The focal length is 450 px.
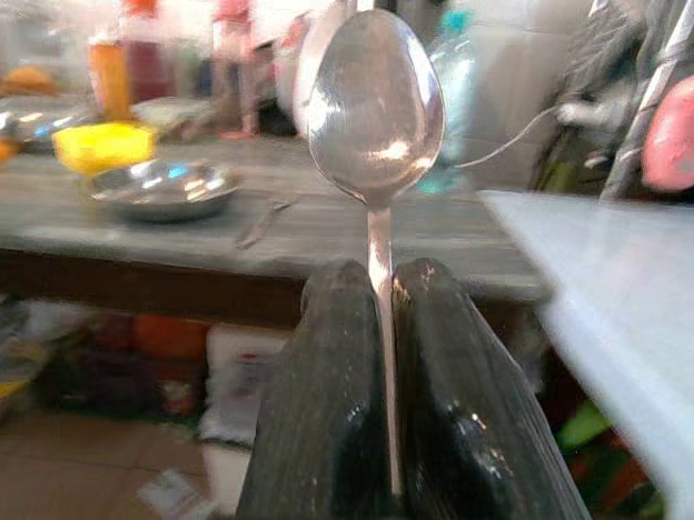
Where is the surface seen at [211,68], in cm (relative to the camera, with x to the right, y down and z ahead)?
(-25.7, -36.4, 83.6)

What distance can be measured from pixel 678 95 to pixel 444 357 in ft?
2.249

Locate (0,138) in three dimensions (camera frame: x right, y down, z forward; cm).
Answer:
(-50.0, -17.5, 63.4)

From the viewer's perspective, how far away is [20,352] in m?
0.990

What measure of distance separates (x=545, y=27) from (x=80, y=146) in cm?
90.5

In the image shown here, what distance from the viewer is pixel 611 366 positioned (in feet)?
0.988

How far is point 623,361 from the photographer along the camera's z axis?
0.960ft

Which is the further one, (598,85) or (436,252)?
(598,85)

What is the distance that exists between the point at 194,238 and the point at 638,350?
14.42 inches

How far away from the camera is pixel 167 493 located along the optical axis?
94.7 centimetres

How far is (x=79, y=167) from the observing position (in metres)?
0.511

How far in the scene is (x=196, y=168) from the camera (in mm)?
534

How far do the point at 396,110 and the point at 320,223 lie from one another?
360 millimetres

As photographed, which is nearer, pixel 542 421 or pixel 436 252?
pixel 542 421

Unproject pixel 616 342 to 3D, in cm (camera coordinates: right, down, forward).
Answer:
(18.6, 5.7, 30.9)

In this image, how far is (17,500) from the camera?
90.8 centimetres

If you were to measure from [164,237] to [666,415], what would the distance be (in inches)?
15.69

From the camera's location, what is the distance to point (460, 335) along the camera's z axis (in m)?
0.068

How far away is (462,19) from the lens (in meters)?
0.555

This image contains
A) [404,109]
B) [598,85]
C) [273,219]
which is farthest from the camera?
[598,85]

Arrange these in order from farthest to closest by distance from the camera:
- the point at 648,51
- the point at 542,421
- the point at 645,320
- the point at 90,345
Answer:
1. the point at 90,345
2. the point at 648,51
3. the point at 645,320
4. the point at 542,421

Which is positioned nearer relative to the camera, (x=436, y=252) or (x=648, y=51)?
(x=436, y=252)

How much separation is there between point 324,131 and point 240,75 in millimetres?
817
